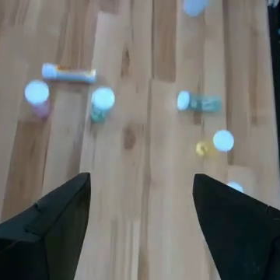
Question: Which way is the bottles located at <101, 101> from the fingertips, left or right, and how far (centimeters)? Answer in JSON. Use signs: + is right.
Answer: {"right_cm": -3.7}

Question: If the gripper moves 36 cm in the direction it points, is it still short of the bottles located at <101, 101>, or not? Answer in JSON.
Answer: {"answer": false}

